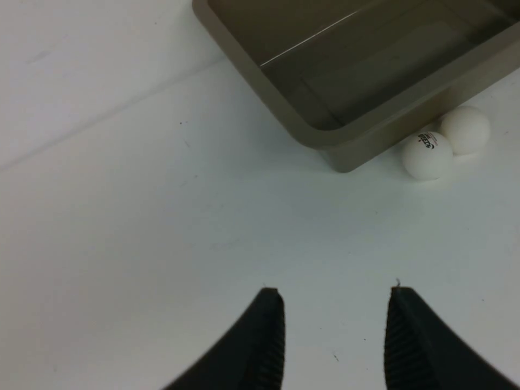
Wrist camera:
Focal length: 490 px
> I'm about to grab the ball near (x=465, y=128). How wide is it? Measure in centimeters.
3.7 cm.
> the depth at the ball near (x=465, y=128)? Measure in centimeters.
39.5 cm.
